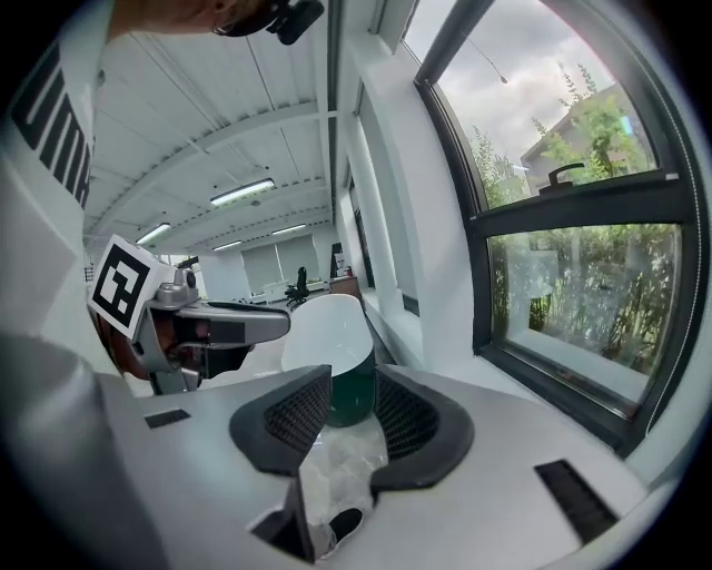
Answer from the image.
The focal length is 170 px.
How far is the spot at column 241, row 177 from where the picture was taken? 7.8 ft
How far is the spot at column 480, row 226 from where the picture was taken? 1.9 ft
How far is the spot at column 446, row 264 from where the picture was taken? 2.1 ft
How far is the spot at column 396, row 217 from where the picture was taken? 4.0 ft
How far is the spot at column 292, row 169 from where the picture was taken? 8.6 ft
